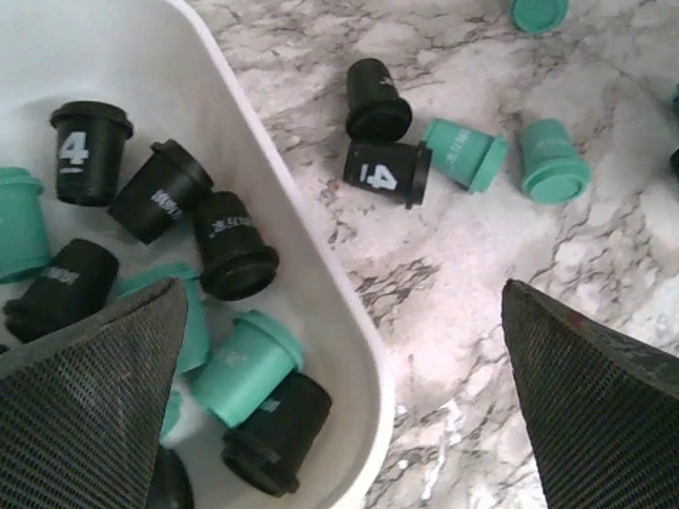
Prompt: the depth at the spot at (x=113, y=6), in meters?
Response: Roughly 0.245 m from the viewpoint.

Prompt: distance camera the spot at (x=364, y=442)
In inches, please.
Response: Estimated at 7.9 in.

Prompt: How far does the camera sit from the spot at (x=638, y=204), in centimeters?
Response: It's 33.8 cm away.

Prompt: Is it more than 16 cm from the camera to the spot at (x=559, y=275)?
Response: yes

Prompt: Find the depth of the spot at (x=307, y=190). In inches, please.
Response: The spot at (x=307, y=190) sits about 11.6 in away.

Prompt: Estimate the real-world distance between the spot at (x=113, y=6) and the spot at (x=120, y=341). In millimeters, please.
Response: It's about 196 mm.

